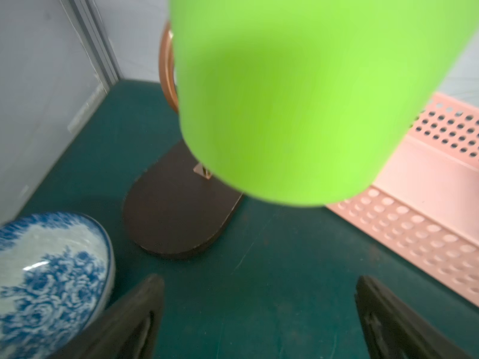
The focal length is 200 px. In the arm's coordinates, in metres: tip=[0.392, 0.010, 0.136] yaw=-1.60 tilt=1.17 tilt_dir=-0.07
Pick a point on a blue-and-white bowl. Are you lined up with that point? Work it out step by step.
Blue-and-white bowl: at (46, 268)
Going straight down, the gripper lands at: (246, 320)
Error right in the picture ≈ -0.185 m
Error up in the picture ≈ 0.034 m
Picture right, in the arm's axes = (cos(yaw), sin(yaw)) = (cos(-1.60), sin(-1.60)) = (-0.029, -1.000)
Picture up, in the arm's axes = (-sin(yaw), cos(yaw)) = (1.000, -0.029)
Move = error right × picture right + error up × picture up = -0.185 × (-0.029, -1.000) + 0.034 × (1.000, -0.029) = (0.039, 0.184) m
Target = tip + move = (0.392, 0.010) + (0.039, 0.184) = (0.431, 0.194) m
Length of the move = √(0.039² + 0.184²) = 0.188 m
Lined up (within 0.02 m)? 0.188 ≥ 0.02, so no
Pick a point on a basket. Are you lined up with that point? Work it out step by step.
Basket: at (454, 206)
Going straight down, the gripper lands at: (246, 320)
Error right in the picture ≈ 0.285 m
Error up in the picture ≈ 0.127 m
Picture right, in the arm's axes = (cos(yaw), sin(yaw)) = (cos(-1.60), sin(-1.60)) = (-0.029, -1.000)
Picture up, in the arm's axes = (-sin(yaw), cos(yaw)) = (1.000, -0.029)
Move = error right × picture right + error up × picture up = 0.285 × (-0.029, -1.000) + 0.127 × (1.000, -0.029) = (0.119, -0.289) m
Target = tip + move = (0.392, 0.010) + (0.119, -0.289) = (0.511, -0.279) m
Length of the move = √(0.119² + (-0.289)²) = 0.313 m
Lined up (within 0.02 m)? 0.313 ≥ 0.02, so no
